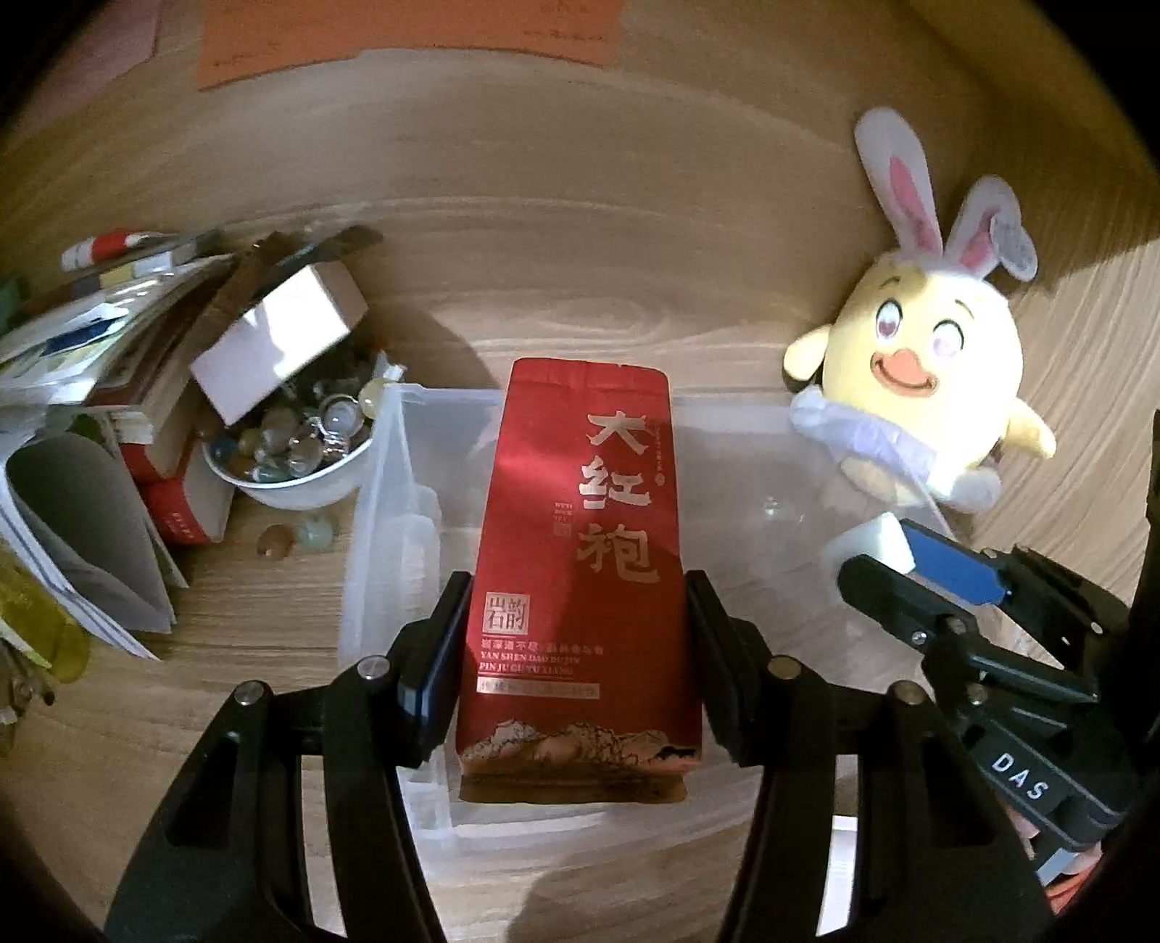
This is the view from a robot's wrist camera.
Jaw opening for the red packet, in cm? Return JSON. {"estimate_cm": 5.2}
The red packet vs the box @ (320, 302), which is nearer the lens? Return JSON. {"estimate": "red packet"}
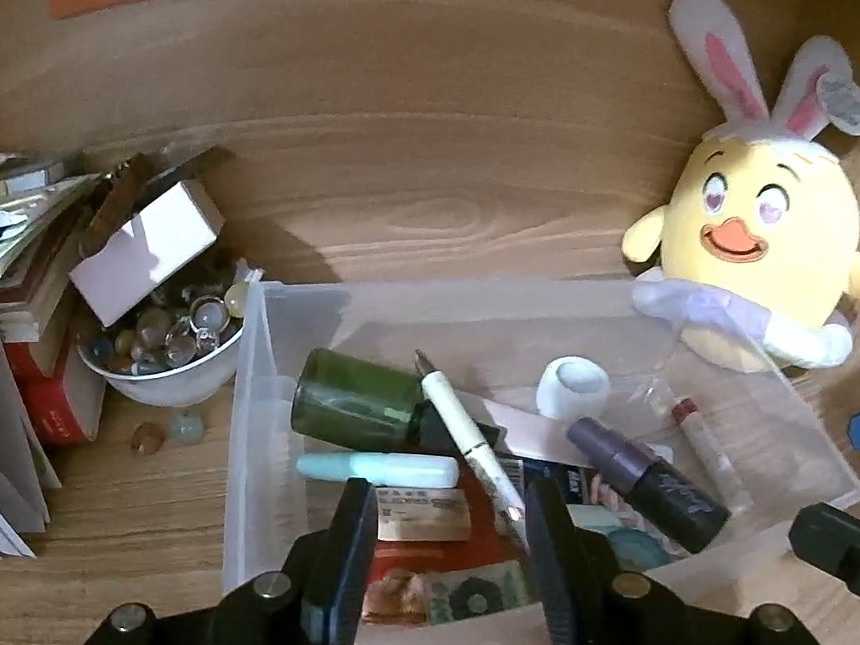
Jaw opening for the tape roll @ (571, 387), in cm? Return JSON. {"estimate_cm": 3.9}
The white pen @ (473, 448) vs the tape roll @ (571, 387), which is nearer the lens? Return JSON. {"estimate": "white pen"}
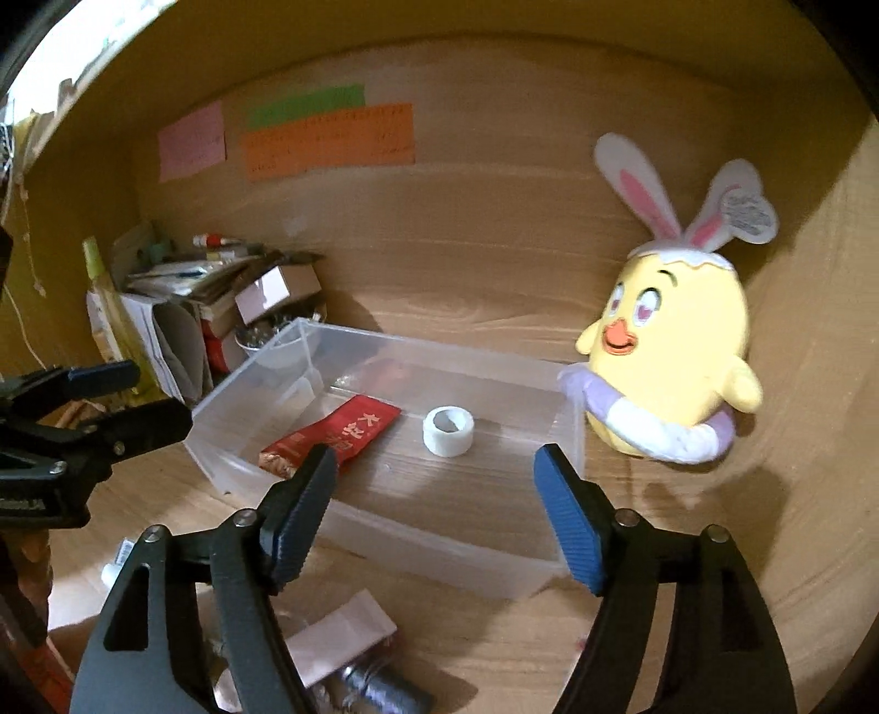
Jaw opening for the white tape roll @ (446, 425), in cm? Return JSON. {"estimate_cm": 4.0}
The yellow plush chick vs the white tape roll @ (446, 425), which is nearer the lens? Return JSON. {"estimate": "yellow plush chick"}
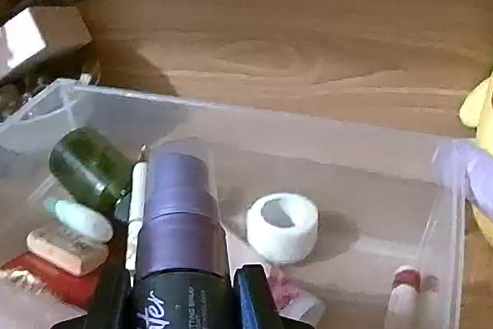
Jaw opening for the purple cap @ (183, 236), in cm? Return JSON. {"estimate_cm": 1.9}
